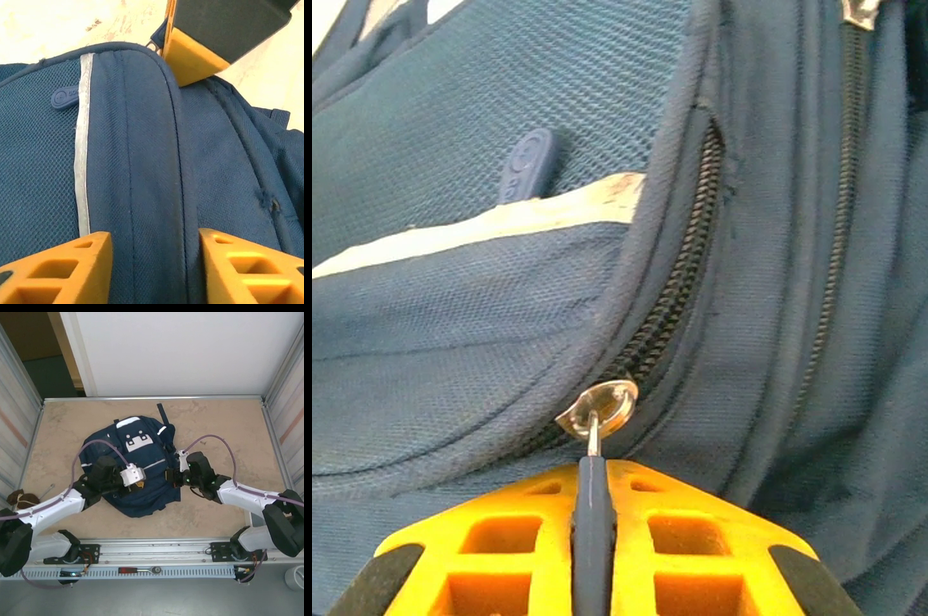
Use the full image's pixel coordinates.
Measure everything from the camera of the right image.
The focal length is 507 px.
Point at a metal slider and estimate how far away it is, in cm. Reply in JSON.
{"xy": [599, 409], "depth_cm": 8.3}
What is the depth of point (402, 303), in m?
0.105
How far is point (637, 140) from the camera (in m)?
0.088
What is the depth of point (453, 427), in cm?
8.1
